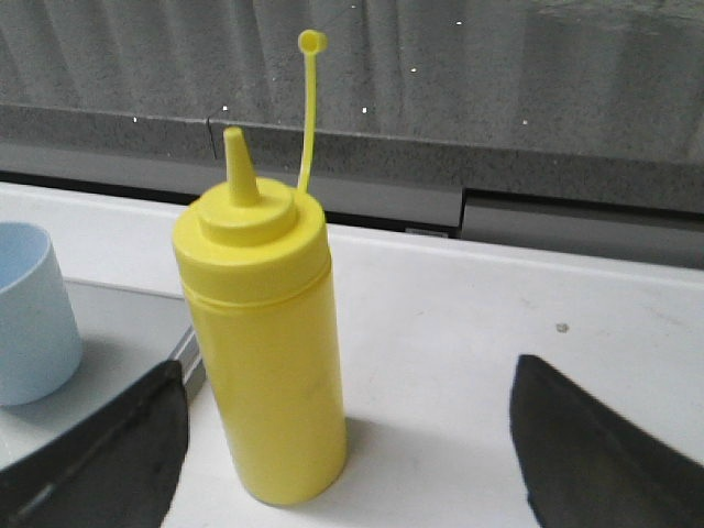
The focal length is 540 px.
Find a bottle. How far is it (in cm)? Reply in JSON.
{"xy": [250, 241], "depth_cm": 19.7}
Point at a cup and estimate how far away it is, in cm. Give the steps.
Location: (40, 340)
Endpoints: (41, 228), (41, 397)
Size in pixels = 397 − 228 = 169 px
Actual size ≈ 9.3 cm
Distance = focal length × actual size / size in pixels = 540 × 9.3 / 169 = 29.7 cm
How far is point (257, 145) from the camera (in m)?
0.471
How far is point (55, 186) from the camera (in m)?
0.583
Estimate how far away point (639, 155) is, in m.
0.389
